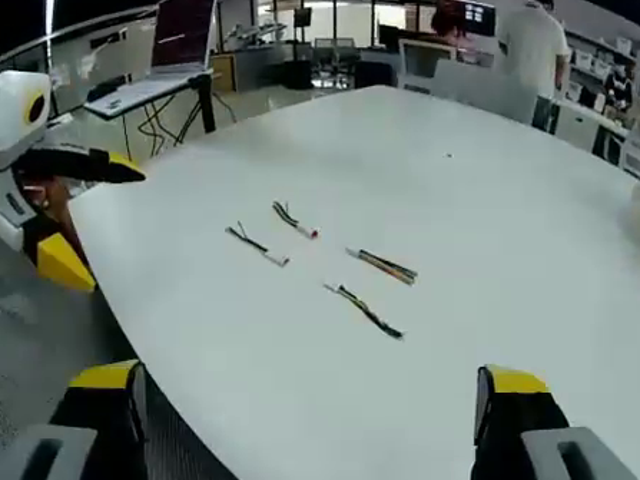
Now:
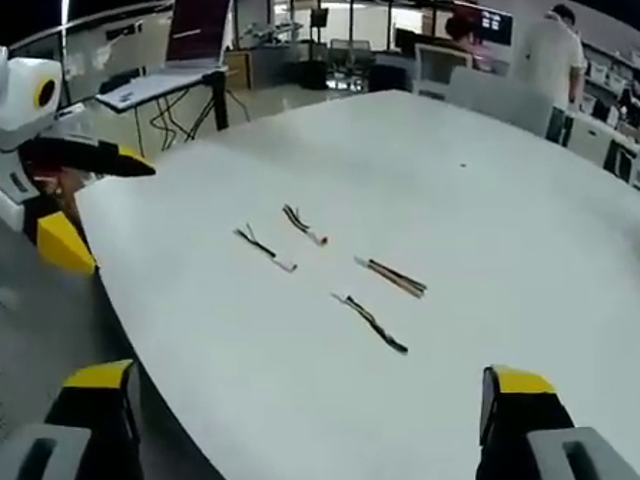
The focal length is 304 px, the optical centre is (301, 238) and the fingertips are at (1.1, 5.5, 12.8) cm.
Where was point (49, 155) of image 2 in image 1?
[43, 163]
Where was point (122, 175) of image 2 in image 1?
[113, 181]
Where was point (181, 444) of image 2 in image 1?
[187, 444]
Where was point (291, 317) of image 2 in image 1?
[285, 309]
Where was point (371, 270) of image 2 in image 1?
[362, 260]
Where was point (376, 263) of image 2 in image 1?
[367, 253]
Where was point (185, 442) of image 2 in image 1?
[192, 441]
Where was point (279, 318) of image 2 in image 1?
[274, 311]
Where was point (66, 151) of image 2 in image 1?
[58, 161]
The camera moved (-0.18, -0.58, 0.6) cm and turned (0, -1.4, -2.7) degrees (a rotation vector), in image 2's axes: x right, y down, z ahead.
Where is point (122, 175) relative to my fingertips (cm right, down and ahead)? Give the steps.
Match in image 1: (113, 181)
Lens distortion: too large to triangulate
Estimated depth ~ 26.4 cm
Right of the camera ~ -18.1 cm
Down from the camera ~ -6.4 cm
Offset = (right, down, depth) - fingertips = (-18.1, -6.4, 26.4) - (1.1, 5.5, 12.8) = (-19.2, -11.9, 13.6) cm
Between the fingers? no
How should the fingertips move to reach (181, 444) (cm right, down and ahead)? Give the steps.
Match in image 1: (187, 444)
Lens distortion: too large to triangulate
Estimated depth ~ 16.5 cm
Right of the camera ~ -8.4 cm
Down from the camera ~ 14.5 cm
Offset = (right, down, depth) - fingertips = (-8.4, 14.5, 16.5) - (1.1, 5.5, 12.8) = (-9.5, 9.0, 3.7) cm
Between the fingers? no
